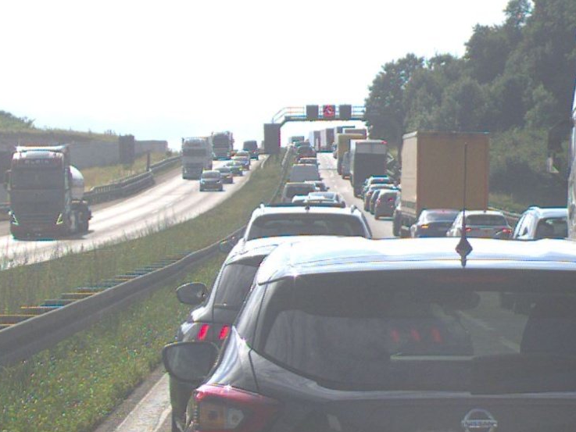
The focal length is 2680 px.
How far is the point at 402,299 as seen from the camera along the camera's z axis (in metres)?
7.18

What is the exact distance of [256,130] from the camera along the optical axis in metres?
7.24

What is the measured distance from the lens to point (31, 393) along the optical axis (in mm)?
17364

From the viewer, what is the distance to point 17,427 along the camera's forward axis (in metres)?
15.4

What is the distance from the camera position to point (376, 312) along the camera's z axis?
7222 mm

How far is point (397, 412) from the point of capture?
705 cm
